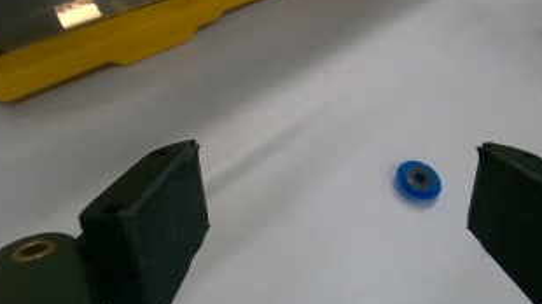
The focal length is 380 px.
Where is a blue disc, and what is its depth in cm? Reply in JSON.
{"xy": [418, 179], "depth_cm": 23.5}
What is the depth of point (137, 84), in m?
0.24
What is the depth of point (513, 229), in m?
0.09
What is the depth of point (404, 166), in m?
0.23
